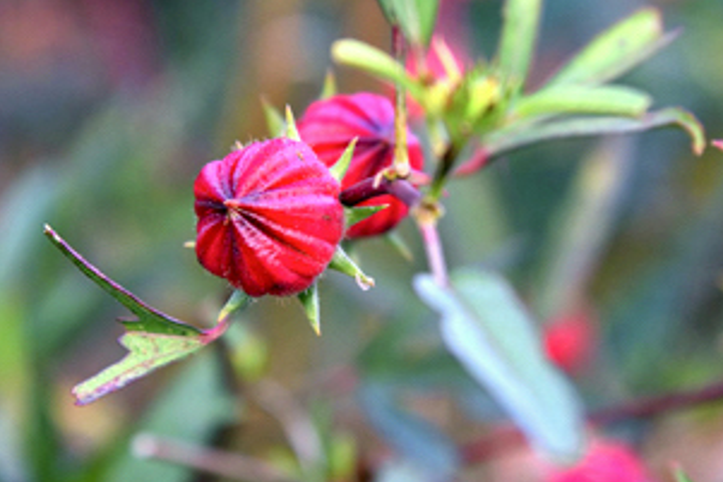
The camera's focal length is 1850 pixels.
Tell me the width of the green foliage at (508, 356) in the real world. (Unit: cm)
1.4
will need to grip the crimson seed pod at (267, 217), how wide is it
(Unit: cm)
2.7
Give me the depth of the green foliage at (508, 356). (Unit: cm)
32.9
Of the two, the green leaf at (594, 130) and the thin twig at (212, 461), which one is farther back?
thin twig
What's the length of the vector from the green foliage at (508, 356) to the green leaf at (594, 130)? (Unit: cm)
4.4
